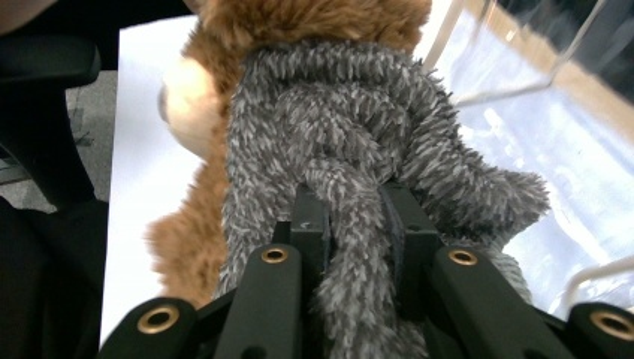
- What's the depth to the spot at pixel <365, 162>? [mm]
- 93 millimeters
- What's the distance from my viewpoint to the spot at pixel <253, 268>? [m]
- 0.064 meters
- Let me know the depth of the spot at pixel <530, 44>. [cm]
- 44.8 centimeters
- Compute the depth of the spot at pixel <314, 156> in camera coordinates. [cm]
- 9.4 centimeters
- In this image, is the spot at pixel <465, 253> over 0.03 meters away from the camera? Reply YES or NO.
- YES
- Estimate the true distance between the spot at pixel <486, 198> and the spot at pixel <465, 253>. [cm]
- 3.0 centimeters
